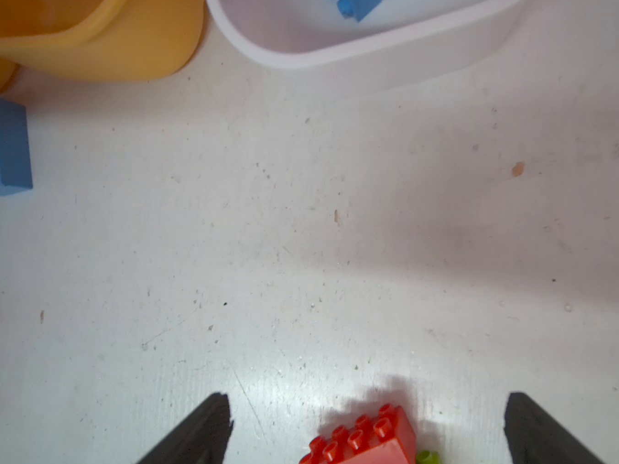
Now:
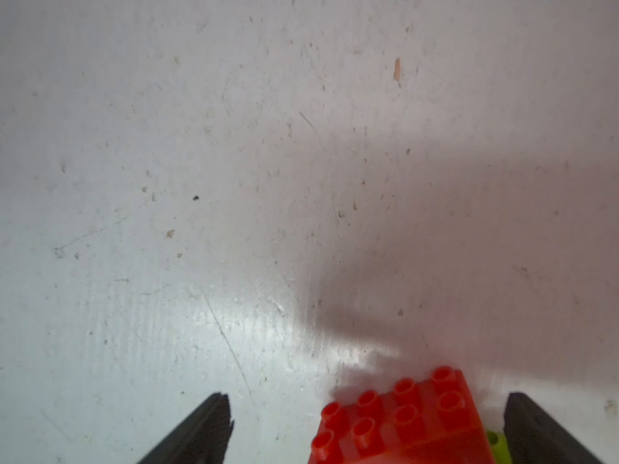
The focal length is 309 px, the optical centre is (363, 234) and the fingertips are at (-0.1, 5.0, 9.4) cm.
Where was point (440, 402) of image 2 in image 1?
[377, 427]
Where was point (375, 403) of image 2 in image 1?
[343, 432]
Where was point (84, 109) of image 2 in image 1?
[161, 257]
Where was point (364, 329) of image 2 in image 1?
[334, 382]
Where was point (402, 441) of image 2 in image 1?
[354, 454]
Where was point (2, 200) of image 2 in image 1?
[113, 316]
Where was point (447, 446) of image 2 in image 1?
[382, 455]
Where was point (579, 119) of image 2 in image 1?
[447, 232]
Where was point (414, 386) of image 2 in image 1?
[367, 419]
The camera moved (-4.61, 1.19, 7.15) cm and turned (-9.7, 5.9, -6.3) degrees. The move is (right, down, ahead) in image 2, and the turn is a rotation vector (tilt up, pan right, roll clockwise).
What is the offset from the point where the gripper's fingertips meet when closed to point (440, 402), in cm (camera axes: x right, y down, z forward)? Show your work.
Match in image 1: (377, 427)
Lens distortion: small
Corrected for the turn = (377, 427) rotated by (9.7, -5.9, 6.3) degrees = (328, 360)
Parallax in x = 328 − 440 = -112 px
Pixels from centre = 328 − 363 = -35 px
Depth = (focal length × move right − pixels from centre × move ahead) ÷ parallax = (309 × (-4.61) − (-35) × 7.15) ÷ (-112) = (-1424.49 − (-250.25)) ÷ (-112) = -1174.24 ÷ (-112) = 10.5 cm
Right of the camera ≈ 2.6 cm
Down from the camera ≈ 5.4 cm
Offset = (right, down, depth) − fingertips = (2.6, 5.4, 10.5) − (-0.1, 5.0, 9.4) = (2.7, 0.4, 1.1) cm
Between the fingers? maybe
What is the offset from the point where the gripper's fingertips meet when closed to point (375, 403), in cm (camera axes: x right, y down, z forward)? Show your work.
Match in image 1: (343, 432)
Lens distortion: small
Corrected for the turn = (343, 432) rotated by (9.7, -5.9, 6.3) degrees = (296, 362)
Parallax in x = 296 − 375 = -79 px
Pixels from centre = 296 − 363 = -67 px
Depth = (focal length × move right − pixels from centre × move ahead) ÷ parallax = (309 × (-4.61) − (-67) × 7.15) ÷ (-79) = (-1424.49 − (-479.05)) ÷ (-79) = -945.44 ÷ (-79) = 12.0 cm
Right of the camera ≈ 0.5 cm
Down from the camera ≈ 6.2 cm
Offset = (right, down, depth) − fingertips = (0.5, 6.2, 12.0) − (-0.1, 5.0, 9.4) = (0.6, 1.2, 2.6) cm
Between the fingers? no
